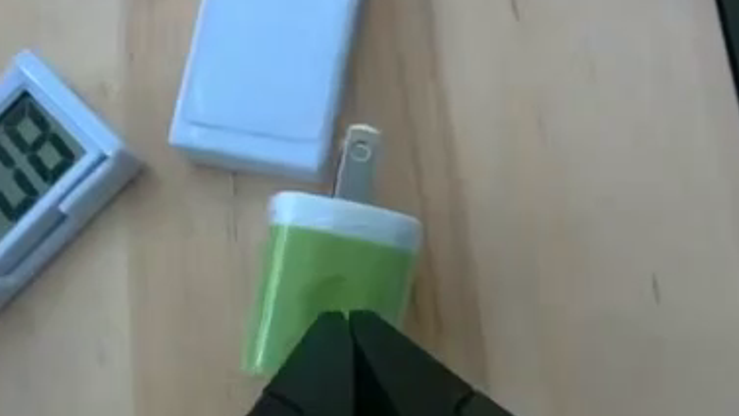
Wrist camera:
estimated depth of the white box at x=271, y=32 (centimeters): 13.4
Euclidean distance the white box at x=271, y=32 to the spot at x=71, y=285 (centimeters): 7.3
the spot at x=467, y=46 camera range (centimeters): 15.1
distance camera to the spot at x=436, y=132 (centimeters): 14.7
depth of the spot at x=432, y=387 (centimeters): 7.8
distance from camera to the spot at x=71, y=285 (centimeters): 13.9
